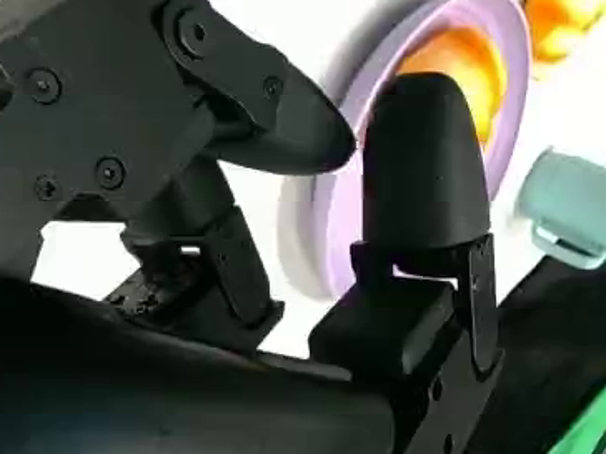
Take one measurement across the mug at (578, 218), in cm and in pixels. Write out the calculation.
True span ≈ 8.7 cm
Edges: (564, 261), (596, 165)
Span in pixels = √((596 - 564)² + (261 - 165)²) = 101 px
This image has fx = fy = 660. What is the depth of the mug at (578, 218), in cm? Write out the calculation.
Distance from the camera = focal length × true span / span in pixels = 660 × 8.7 / 101 = 56.9 cm
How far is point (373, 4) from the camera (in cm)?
29.9
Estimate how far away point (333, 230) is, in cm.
31.2
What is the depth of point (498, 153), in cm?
43.8
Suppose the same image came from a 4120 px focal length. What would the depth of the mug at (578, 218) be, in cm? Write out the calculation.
Distance from the camera = focal length × true span / span in pixels = 4120 × 8.7 / 101 = 354.9 cm
